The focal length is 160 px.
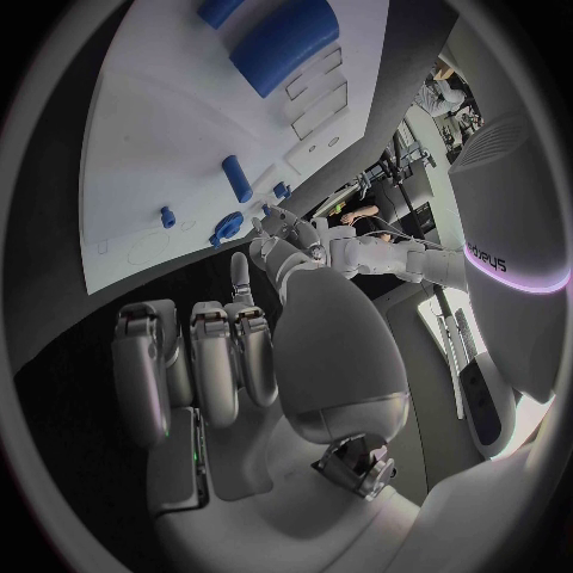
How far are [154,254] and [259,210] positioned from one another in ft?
0.787

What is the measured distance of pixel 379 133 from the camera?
0.316 metres

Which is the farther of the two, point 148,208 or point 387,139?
point 387,139

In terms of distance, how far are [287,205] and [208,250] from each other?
270 mm

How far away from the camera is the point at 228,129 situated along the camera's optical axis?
0.105 meters

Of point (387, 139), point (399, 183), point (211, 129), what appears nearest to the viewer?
point (211, 129)

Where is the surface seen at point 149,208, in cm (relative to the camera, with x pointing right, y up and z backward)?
(-12.1, 5.6, -10.9)

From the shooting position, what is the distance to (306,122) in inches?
5.39

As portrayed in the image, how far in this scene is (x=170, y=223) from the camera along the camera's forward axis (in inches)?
5.07

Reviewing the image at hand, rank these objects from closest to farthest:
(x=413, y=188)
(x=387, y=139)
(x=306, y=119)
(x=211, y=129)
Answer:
(x=211, y=129), (x=306, y=119), (x=387, y=139), (x=413, y=188)

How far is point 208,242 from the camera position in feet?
1.045

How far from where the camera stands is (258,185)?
23.8cm

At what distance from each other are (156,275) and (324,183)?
0.539 m

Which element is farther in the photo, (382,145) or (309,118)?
(382,145)

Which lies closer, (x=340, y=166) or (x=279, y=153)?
(x=279, y=153)

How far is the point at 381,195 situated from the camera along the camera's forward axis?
140.4cm

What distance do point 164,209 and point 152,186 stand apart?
32 mm

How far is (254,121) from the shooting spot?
0.402 ft

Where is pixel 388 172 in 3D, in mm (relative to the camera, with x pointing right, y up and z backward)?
(608, 520, -714)

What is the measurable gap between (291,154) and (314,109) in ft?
0.298

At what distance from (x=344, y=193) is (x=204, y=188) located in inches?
77.65

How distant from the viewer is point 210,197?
179mm

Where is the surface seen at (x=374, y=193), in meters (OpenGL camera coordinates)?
(1.002, 0.802, -1.475)
